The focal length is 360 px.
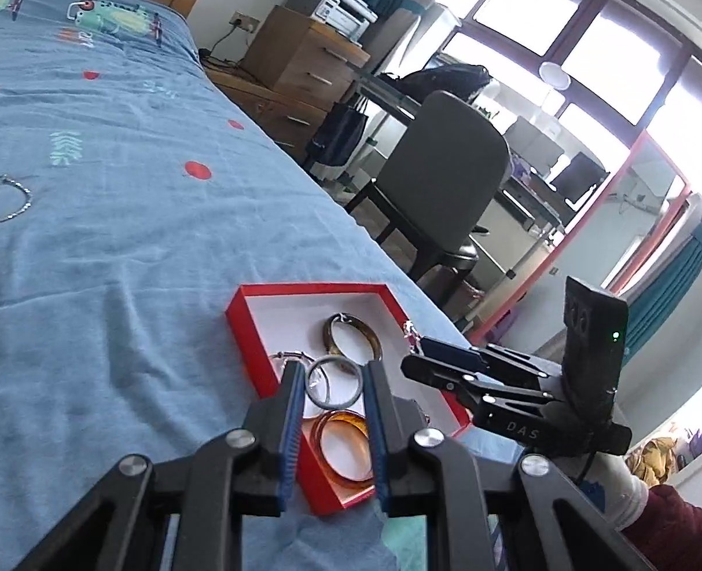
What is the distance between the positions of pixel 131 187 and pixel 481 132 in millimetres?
961

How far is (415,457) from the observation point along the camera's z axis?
75mm

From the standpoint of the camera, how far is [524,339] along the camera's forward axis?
2.887 meters

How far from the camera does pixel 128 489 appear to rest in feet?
0.177

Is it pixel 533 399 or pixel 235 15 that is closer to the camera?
pixel 533 399

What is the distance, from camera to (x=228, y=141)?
605 mm

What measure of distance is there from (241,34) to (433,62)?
1.066 m

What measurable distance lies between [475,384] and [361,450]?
14.0cm

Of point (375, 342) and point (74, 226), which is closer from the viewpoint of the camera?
point (74, 226)

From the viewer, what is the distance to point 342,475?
0.267 m

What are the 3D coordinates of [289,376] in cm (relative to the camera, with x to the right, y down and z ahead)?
(-1.9, 2.8, 10.7)

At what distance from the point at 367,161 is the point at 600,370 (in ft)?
6.457

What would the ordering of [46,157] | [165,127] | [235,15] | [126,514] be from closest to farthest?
[126,514] < [46,157] < [165,127] < [235,15]

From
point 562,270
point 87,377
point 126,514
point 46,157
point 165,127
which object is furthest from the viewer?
point 562,270

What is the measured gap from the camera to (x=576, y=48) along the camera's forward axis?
140.0 centimetres

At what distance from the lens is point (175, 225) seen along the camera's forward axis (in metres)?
0.351

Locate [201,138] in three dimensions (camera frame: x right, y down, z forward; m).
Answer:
(-0.264, -0.260, 0.550)

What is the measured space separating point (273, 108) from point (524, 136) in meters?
1.242

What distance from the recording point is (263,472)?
71 millimetres

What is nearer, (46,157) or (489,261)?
(46,157)

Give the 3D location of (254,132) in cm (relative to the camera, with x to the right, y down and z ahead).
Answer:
(-22.1, -35.4, 74.6)

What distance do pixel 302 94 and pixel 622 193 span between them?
2.705 meters

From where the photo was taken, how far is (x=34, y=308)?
0.599ft
